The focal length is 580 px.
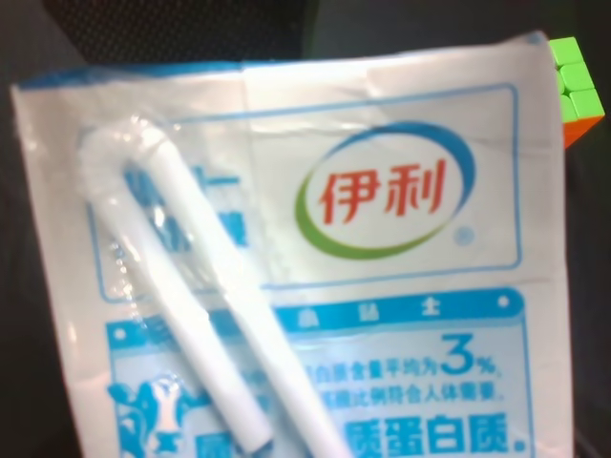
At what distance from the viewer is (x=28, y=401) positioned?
34.8 centimetres

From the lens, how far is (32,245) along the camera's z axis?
37.0 centimetres

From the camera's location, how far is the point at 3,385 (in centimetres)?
34.8

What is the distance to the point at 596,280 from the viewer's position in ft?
1.375

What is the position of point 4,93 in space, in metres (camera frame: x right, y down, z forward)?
(-0.204, -0.091, 0.395)

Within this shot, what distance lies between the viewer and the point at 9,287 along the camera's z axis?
0.361 m

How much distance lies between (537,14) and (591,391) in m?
0.297

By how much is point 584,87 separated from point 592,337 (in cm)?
17.7

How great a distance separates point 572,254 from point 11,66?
413 mm

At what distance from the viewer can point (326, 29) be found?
43.7 cm

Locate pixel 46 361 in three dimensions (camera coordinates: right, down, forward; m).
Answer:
(-0.158, 0.079, 0.355)

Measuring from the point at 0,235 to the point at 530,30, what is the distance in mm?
421

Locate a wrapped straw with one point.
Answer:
(200, 324)

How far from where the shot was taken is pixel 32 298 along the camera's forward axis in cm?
36.2

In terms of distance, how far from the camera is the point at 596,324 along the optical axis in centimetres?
40.9
